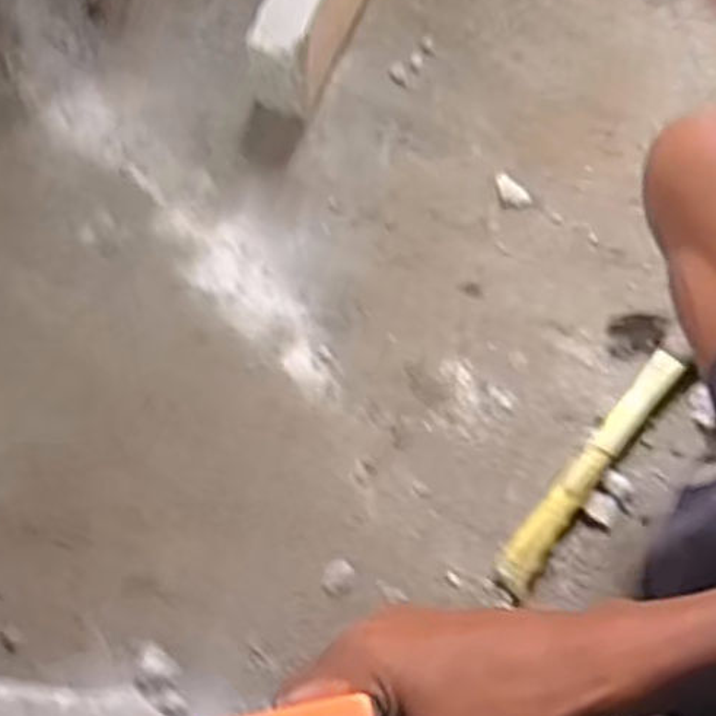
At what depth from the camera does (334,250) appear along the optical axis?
2.784 ft

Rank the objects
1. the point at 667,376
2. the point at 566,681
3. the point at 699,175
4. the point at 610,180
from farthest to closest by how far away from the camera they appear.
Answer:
the point at 610,180, the point at 667,376, the point at 699,175, the point at 566,681

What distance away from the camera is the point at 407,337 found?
818 millimetres

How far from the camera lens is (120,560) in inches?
29.89

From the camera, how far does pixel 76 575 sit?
0.75 meters

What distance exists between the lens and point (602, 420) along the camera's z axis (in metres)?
0.78

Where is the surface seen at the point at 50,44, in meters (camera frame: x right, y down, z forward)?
(-0.300, -0.307, 0.945)

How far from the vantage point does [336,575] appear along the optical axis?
2.429 ft

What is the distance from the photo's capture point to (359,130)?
0.90 m

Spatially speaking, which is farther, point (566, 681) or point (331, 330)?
point (331, 330)

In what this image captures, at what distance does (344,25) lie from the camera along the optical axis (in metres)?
0.93

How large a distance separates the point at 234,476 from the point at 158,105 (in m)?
0.37

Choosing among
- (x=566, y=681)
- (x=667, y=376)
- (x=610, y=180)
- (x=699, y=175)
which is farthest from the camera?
(x=610, y=180)

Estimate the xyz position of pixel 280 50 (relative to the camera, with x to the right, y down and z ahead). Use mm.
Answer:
(-68, -271, 841)

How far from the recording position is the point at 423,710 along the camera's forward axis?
338 mm

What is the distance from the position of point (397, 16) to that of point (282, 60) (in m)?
0.18

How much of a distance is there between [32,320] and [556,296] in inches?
17.95

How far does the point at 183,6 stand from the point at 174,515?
516 mm

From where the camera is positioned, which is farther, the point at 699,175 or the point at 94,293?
the point at 94,293

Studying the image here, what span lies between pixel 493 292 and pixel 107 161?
37.5 centimetres

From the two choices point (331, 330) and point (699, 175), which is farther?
point (331, 330)

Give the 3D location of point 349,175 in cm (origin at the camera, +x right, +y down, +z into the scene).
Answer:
(-0.8, -16.9, 88.3)

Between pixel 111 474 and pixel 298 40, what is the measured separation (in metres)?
0.41
